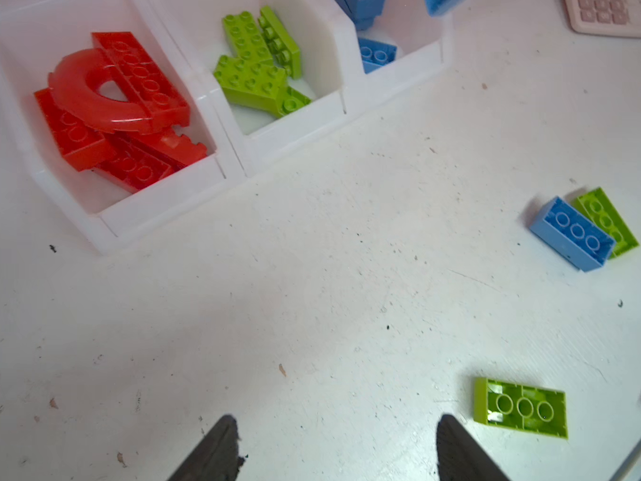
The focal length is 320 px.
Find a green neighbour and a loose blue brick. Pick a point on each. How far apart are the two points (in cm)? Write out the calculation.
Green neighbour: pixel (610, 218), depth ≈ 31.0 cm
Loose blue brick: pixel (571, 234), depth ≈ 29.0 cm
Gap in the image plane ≈ 5.5 cm
Depth gap = 31.0 - 29.0 = 2.0 cm
Distance = √(gap in the image plane² + depth gap²) = √(5.5² + 2.0²) = 5.9 cm
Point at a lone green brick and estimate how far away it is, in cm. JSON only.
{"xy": [519, 408], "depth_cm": 24.7}
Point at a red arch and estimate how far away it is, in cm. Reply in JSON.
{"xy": [93, 96], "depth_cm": 24.4}
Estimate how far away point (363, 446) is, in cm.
24.1
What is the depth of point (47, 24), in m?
0.253
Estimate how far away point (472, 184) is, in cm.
32.1
